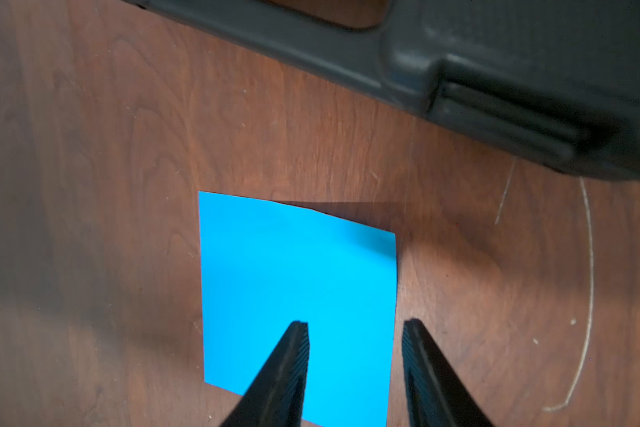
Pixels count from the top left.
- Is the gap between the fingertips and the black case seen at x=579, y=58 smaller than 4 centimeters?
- No.
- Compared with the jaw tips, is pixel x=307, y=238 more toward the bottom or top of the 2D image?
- Top.
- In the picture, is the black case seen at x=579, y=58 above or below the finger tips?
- Above.
